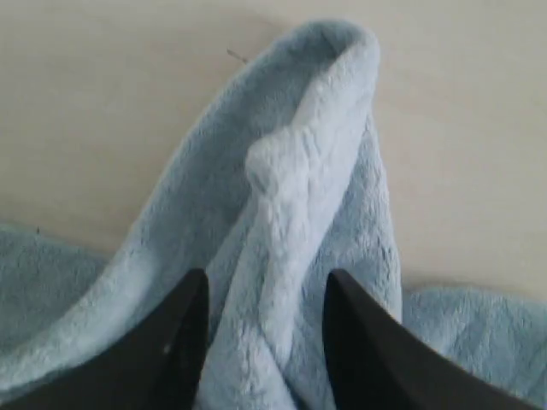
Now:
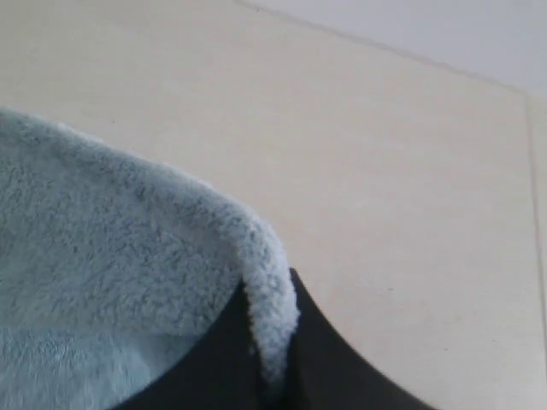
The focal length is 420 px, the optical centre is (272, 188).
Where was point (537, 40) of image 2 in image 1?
out of view
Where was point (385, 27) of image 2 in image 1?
out of view
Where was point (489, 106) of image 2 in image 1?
out of view
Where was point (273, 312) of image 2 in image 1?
moved
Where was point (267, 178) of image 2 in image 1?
[529, 32]
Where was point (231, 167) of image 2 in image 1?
[461, 15]
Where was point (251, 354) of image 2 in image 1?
on the gripper
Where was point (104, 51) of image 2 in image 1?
out of view
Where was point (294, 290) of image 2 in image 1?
on the gripper
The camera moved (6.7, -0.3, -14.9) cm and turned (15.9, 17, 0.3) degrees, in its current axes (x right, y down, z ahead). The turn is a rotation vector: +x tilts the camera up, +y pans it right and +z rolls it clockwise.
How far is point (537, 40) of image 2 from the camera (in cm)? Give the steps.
Same point in image 1: out of view, so can't triangulate
Estimated depth ≈ 46.5 cm
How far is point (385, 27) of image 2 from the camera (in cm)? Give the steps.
Same point in image 1: out of view, so can't triangulate
Estimated depth ≈ 47.2 cm
